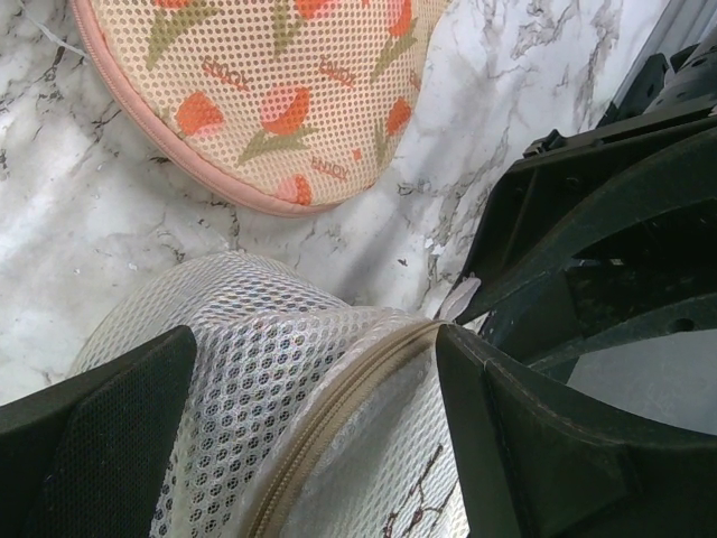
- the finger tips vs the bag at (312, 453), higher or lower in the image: higher
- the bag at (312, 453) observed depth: 12.6 cm
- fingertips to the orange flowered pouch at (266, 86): 12.8 cm
